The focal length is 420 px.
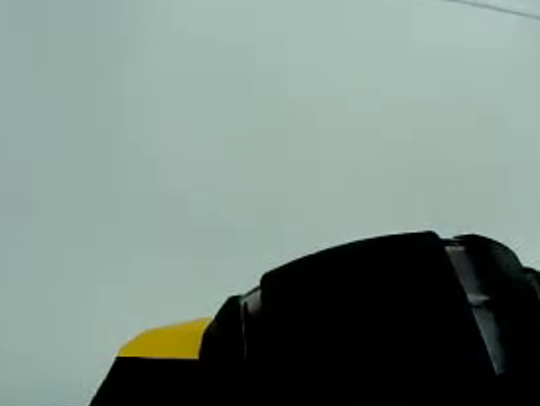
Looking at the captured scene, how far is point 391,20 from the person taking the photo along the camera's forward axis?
0.345m

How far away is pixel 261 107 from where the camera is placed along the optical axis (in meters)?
0.244

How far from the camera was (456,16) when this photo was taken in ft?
1.221

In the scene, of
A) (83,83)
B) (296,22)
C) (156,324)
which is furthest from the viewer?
(296,22)

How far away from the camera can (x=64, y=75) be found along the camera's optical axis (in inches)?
9.83

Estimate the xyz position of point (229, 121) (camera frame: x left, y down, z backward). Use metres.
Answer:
(0.024, -0.045, -0.233)

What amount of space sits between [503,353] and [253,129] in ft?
0.605

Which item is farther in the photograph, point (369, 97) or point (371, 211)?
point (369, 97)

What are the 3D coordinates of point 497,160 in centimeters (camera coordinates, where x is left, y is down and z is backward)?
(-13.8, -2.4, -22.7)

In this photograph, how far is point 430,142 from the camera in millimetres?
234

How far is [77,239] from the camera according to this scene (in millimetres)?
175

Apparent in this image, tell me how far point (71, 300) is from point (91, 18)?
24.5 cm

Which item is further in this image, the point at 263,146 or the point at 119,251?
the point at 263,146

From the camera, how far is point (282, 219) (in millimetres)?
191

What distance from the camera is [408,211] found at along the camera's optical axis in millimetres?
199

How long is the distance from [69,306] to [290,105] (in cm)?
16.8

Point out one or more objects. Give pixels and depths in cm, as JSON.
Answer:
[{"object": "case", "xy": [383, 385], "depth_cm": 7.1}]
